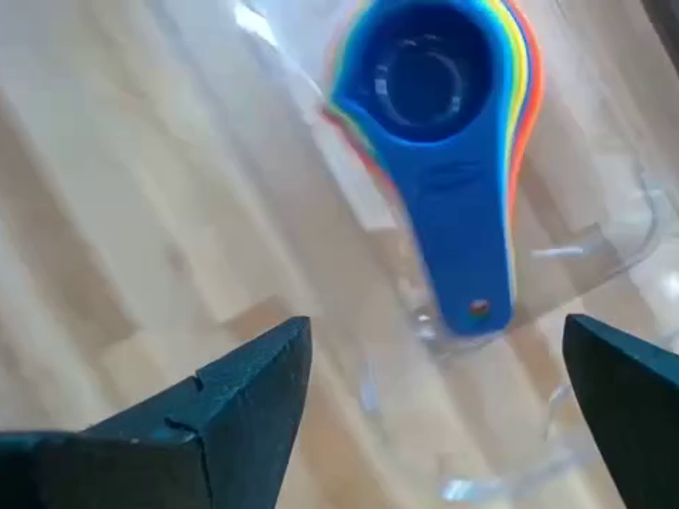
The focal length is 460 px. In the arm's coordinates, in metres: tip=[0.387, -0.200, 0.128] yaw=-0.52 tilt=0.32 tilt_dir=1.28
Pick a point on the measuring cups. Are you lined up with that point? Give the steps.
Measuring cups: pixel (425, 85)
Spot straight below the gripper: (439, 295)
Gap right in the image ≈ -0.006 m
Gap up in the image ≈ 0.075 m
Image right, in the arm's axes = (cos(yaw), sin(yaw)) = (cos(-0.52), sin(-0.52)) = (0.868, -0.497)
Image up, in the arm's axes = (-sin(yaw), cos(yaw)) = (0.497, 0.868)
Move = gap right × image right + gap up × image up = -0.006 × (0.868, -0.497) + 0.075 × (0.497, 0.868) = (0.032, 0.068) m
Goal = tip + move = (0.387, -0.200) + (0.032, 0.068) = (0.419, -0.132) m
Distance to move = √(0.032² + 0.068²) = 0.075 m
Lined up (within 0.02 m)? 0.075 ≥ 0.02, so no
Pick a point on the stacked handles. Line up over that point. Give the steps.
Stacked handles: pixel (464, 242)
Spot straight below the gripper: (439, 295)
Gap right in the image ≈ 0.009 m
Gap up in the image ≈ 0.020 m
Image right, in the arm's axes = (cos(yaw), sin(yaw)) = (cos(-0.52), sin(-0.52)) = (0.868, -0.497)
Image up, in the arm's axes = (-sin(yaw), cos(yaw)) = (0.497, 0.868)
Move = gap right × image right + gap up × image up = 0.009 × (0.868, -0.497) + 0.020 × (0.497, 0.868) = (0.018, 0.013) m
Goal = tip + move = (0.387, -0.200) + (0.018, 0.013) = (0.405, -0.187) m
Distance to move = √(0.018² + 0.013²) = 0.022 m
Lined up to begin with (within 0.02 m)? 0.022 ≥ 0.02, so no
